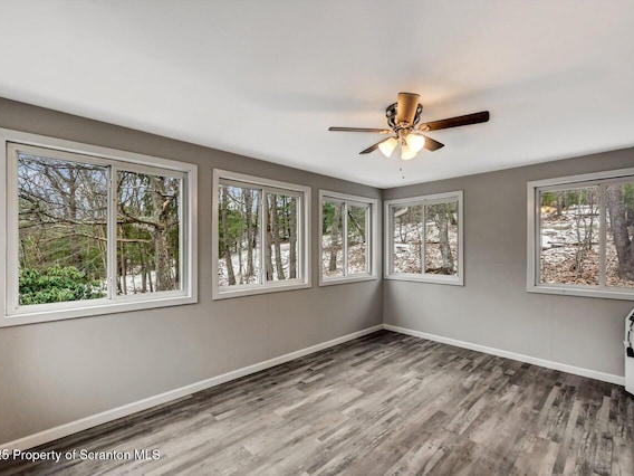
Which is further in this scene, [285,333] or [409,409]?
[285,333]

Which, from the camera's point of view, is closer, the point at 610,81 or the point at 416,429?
the point at 610,81

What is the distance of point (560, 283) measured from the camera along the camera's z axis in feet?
12.1

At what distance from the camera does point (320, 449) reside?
223cm

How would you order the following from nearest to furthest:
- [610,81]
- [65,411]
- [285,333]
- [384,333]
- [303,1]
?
1. [303,1]
2. [610,81]
3. [65,411]
4. [285,333]
5. [384,333]

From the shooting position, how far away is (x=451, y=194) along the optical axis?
4.57 metres

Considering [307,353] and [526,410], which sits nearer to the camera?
[526,410]

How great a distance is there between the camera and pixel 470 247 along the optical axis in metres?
4.36

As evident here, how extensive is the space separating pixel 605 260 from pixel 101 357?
514 centimetres

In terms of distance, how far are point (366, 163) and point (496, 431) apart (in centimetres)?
297

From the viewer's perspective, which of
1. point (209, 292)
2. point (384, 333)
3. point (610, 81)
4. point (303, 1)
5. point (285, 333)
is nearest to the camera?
point (303, 1)

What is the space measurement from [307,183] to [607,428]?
12.5ft

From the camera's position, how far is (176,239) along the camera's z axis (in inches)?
124

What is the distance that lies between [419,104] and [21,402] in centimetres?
358

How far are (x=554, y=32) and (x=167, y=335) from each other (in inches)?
139

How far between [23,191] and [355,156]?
2971mm

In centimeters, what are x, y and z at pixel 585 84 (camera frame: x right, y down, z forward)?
(174, -99, 196)

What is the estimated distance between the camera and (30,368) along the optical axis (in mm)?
2314

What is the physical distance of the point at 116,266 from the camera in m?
2.75

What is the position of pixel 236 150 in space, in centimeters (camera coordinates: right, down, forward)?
(-87, -95, 339)

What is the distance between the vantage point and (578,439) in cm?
230

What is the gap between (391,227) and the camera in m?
5.43

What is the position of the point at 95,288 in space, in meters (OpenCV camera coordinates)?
(-1.87, 0.43, 2.67)
